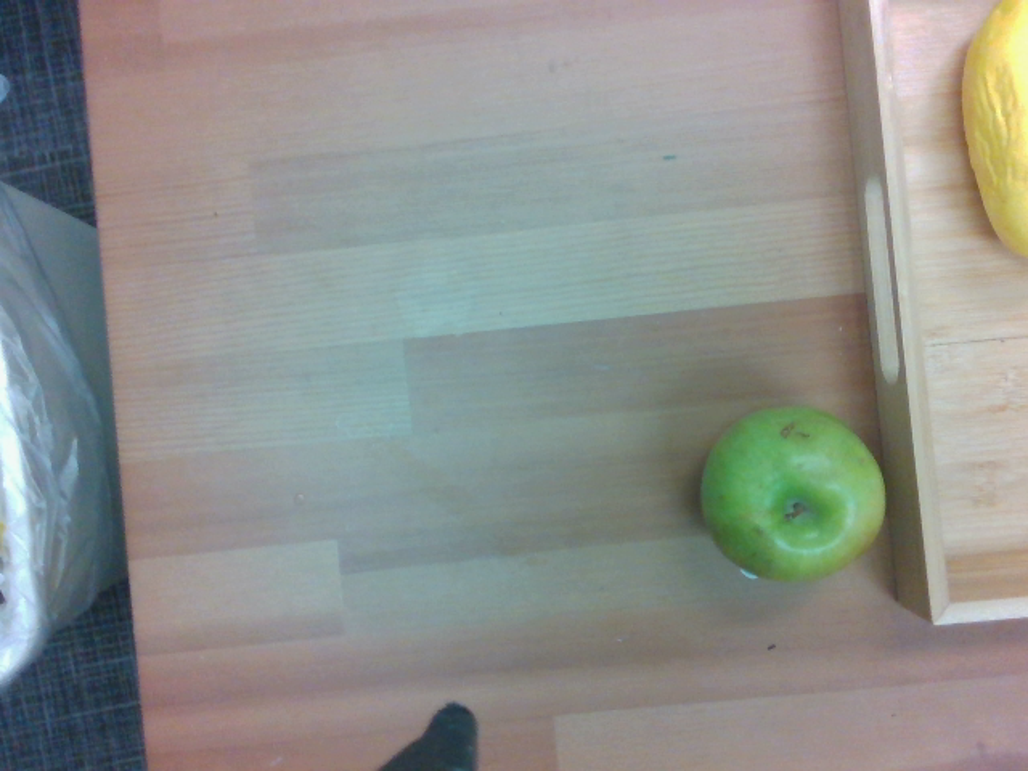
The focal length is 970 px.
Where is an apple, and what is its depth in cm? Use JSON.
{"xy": [791, 493], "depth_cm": 37.2}
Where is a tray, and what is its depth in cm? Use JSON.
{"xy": [884, 322], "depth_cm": 42.0}
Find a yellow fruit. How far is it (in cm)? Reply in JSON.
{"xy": [999, 135], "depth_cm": 40.9}
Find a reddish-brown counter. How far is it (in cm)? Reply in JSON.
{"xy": [484, 322], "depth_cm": 43.9}
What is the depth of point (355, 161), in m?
0.443
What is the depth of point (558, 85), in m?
0.442
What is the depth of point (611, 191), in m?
0.439
